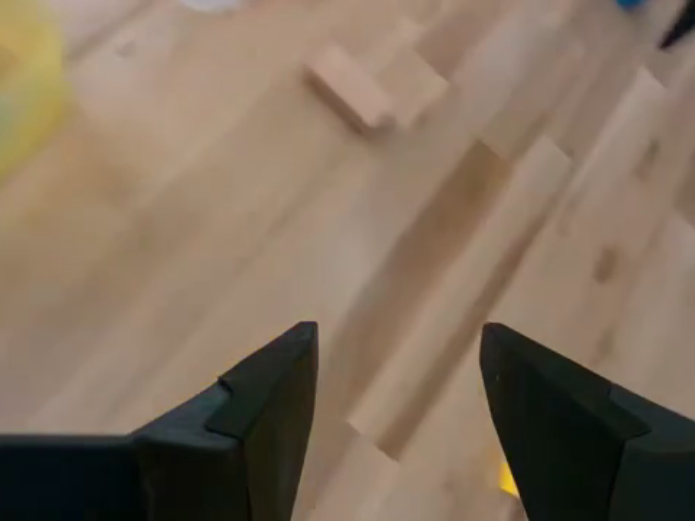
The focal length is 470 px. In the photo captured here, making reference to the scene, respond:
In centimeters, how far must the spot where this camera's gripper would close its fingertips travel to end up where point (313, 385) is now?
2.5

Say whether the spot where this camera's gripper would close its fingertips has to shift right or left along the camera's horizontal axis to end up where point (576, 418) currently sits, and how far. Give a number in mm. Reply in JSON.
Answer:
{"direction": "right", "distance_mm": 20}

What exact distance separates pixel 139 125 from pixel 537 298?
301mm

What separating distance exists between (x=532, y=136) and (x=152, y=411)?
340mm

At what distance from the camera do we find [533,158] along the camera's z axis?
37.6 centimetres

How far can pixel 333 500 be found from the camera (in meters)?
0.284

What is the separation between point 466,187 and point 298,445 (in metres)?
0.297

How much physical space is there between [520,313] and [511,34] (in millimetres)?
237

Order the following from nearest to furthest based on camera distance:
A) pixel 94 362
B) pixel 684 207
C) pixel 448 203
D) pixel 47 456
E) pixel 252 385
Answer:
pixel 47 456 → pixel 252 385 → pixel 94 362 → pixel 448 203 → pixel 684 207

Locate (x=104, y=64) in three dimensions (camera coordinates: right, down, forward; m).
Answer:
(-0.148, -0.120, 0.291)

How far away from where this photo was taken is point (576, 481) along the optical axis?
0.069m

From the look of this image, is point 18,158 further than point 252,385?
Yes

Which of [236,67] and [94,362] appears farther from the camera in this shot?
[236,67]

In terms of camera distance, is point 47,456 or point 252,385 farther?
point 252,385

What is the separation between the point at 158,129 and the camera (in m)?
0.293

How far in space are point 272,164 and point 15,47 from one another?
158mm

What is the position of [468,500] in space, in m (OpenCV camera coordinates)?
(0.081, 0.161, 0.308)

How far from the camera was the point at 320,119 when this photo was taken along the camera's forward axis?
0.326 meters

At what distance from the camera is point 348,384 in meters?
0.299

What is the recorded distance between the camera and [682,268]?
403 millimetres

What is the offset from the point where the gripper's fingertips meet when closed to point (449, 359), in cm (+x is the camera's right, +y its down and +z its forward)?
(5.7, 4.9, 21.4)

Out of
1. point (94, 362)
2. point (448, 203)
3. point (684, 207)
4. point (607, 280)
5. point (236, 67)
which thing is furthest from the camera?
point (684, 207)

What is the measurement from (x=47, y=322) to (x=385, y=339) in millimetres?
197

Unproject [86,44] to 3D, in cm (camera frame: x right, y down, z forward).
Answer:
(-15.9, -13.2, 29.0)

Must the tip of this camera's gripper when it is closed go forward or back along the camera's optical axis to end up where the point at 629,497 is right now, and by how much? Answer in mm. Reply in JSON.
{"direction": "back", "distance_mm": 51}

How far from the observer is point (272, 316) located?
0.293m

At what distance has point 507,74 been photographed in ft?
1.259
